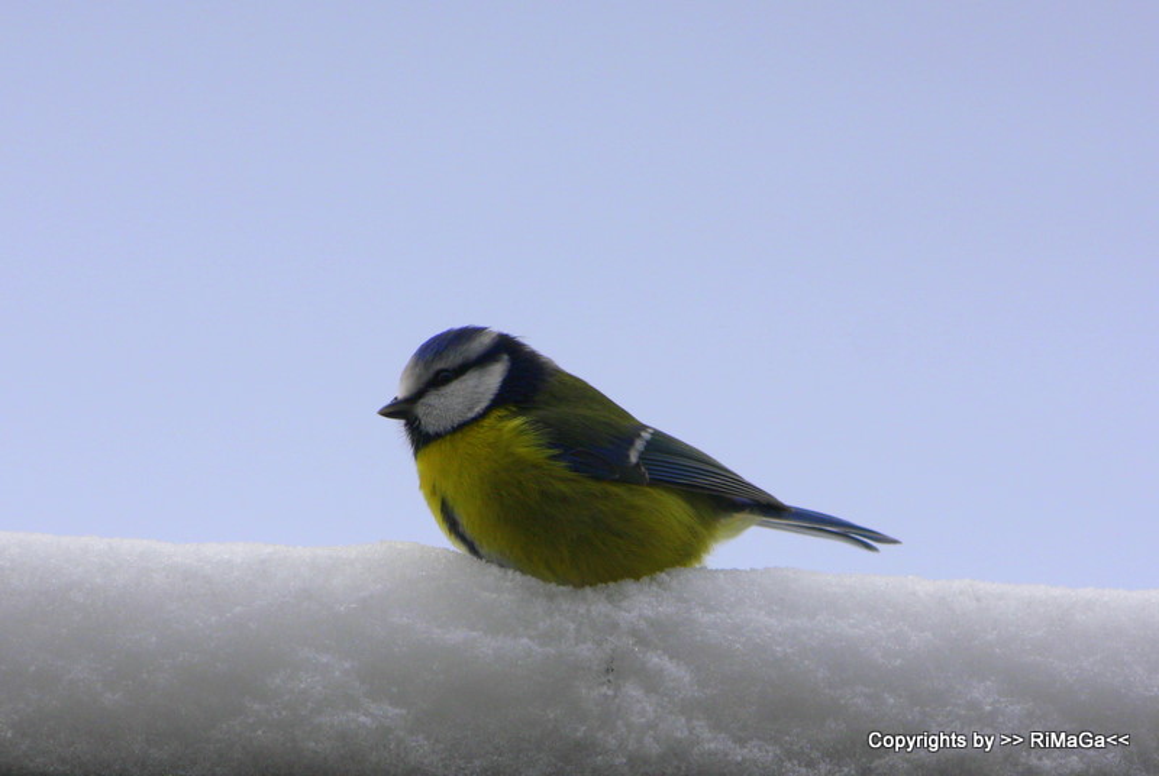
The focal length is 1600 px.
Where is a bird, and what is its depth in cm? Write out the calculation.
Pixel: (570, 469)
Edges: (387, 404), (896, 543)
Size in pixels = sqrt((896 - 387)**2 + (543 - 404)**2) = 528 px
Physical size ~ 11.2 cm
Distance = focal length * physical size / size in pixels = 1600 * 11.2 / 528 = 33.9 cm
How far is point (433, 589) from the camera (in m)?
0.29
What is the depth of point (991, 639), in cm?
27.7
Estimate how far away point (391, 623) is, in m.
0.27
